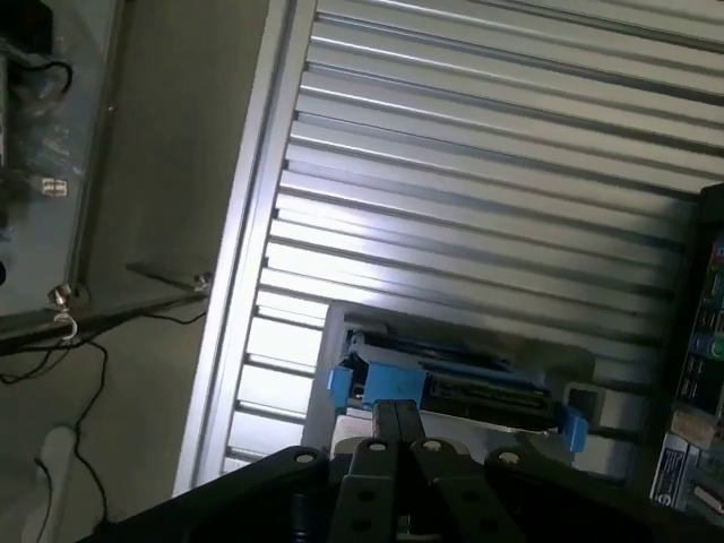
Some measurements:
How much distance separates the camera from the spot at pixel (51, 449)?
119.6 centimeters.
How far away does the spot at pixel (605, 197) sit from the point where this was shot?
35.0 centimeters.
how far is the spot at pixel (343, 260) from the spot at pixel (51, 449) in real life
127.3 centimeters.
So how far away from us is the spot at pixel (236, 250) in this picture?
36.1 centimeters.
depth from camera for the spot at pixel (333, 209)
35.7 centimeters.
